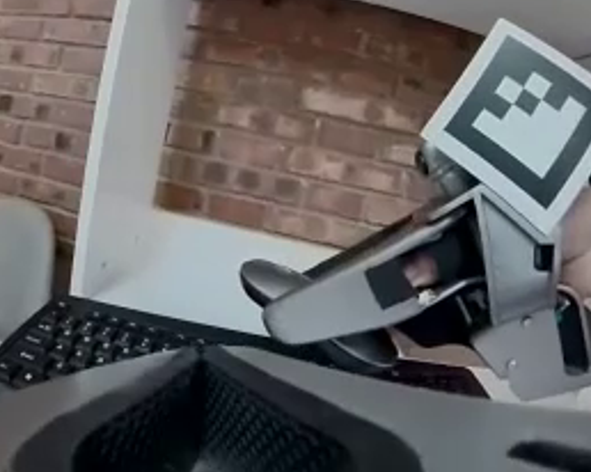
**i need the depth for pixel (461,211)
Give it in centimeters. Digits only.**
14.9

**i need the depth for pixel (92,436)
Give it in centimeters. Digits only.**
6.1

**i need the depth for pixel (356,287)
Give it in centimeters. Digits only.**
16.7

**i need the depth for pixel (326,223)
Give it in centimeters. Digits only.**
67.4

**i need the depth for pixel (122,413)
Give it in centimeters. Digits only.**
7.1

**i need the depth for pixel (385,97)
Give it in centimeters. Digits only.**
62.7

